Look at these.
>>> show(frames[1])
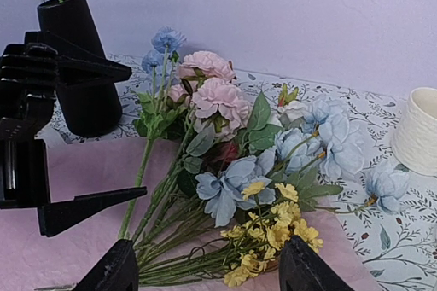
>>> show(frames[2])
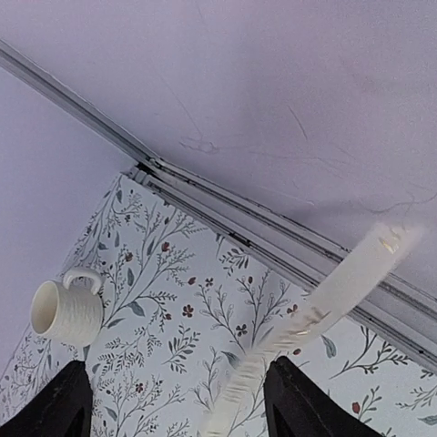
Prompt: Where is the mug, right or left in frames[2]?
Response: Left

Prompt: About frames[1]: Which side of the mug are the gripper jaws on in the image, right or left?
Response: Left

